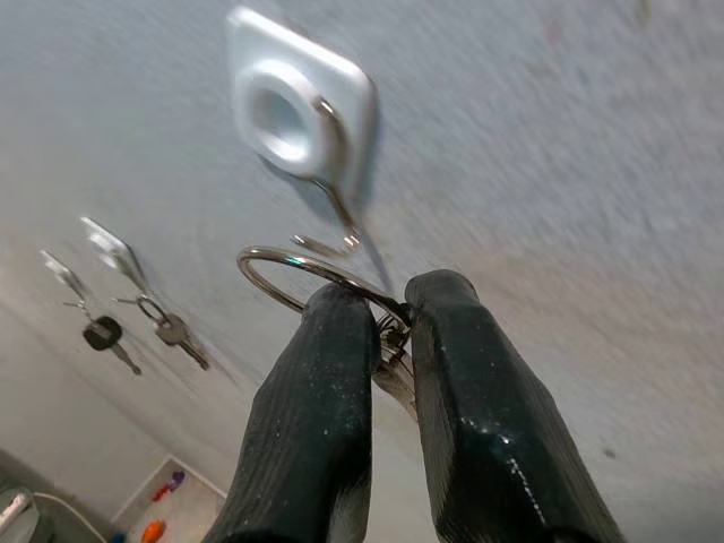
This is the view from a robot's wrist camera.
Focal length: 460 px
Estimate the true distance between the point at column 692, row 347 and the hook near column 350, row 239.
9.7 centimetres

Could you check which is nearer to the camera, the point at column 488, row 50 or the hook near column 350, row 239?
the point at column 488, row 50

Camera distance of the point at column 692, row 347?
10.7 centimetres

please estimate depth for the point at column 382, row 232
14.0 centimetres

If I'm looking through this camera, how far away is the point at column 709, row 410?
11.7 centimetres

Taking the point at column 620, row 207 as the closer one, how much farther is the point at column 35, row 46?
10.0 centimetres

